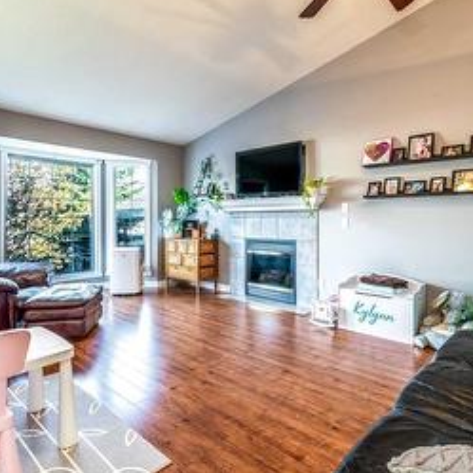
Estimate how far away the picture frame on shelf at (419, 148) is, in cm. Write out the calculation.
Edge pixels: (421, 133), (421, 160)
Actual span ~ 26.7 cm
Apparent span = 160 - 133 = 27 px
Focal length ~ 360 px
Distance = focal length * actual span / apparent span = 360 * 26.7 / 27 = 356.0 cm
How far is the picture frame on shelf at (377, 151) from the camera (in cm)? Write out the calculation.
Edge pixels: (362, 151), (392, 151)
Actual span ~ 31.0 cm
Apparent span = 392 - 362 = 30 px
Distance = focal length * actual span / apparent span = 360 * 31.0 / 30 = 372.0 cm
